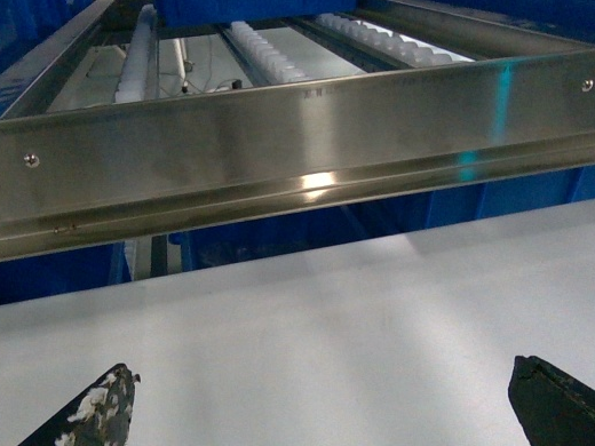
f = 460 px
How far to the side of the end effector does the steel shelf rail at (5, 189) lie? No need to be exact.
left by 194 millimeters

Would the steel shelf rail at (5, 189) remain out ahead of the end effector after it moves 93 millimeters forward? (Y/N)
Y

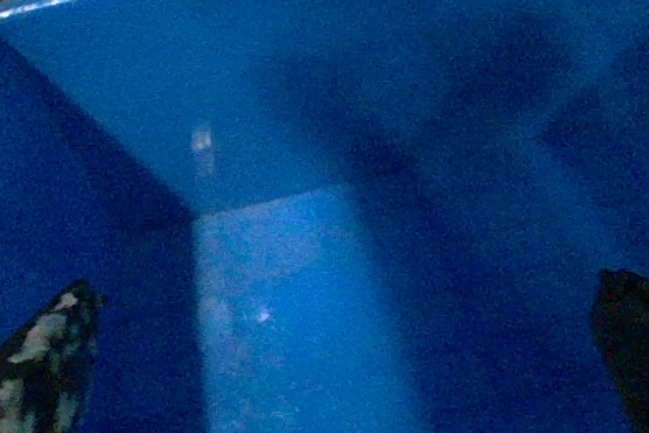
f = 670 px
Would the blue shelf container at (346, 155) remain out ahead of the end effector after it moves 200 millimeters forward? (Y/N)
Y

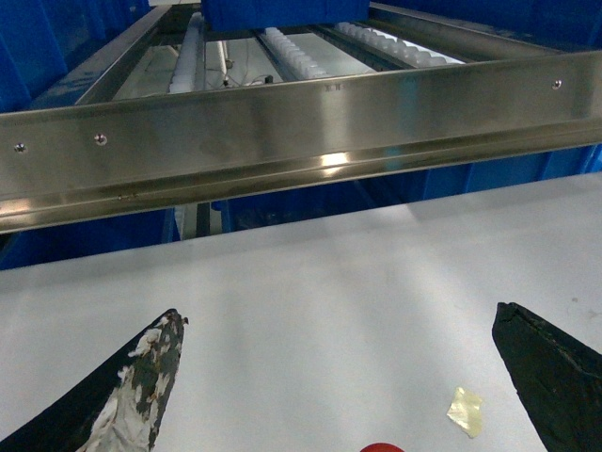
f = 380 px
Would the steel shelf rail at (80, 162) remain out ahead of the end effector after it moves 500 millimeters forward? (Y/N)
N

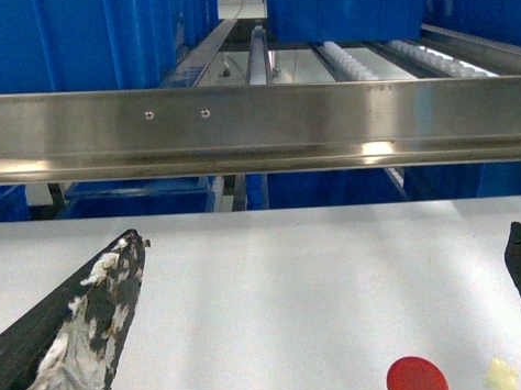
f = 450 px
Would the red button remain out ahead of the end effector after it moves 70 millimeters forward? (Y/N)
Y

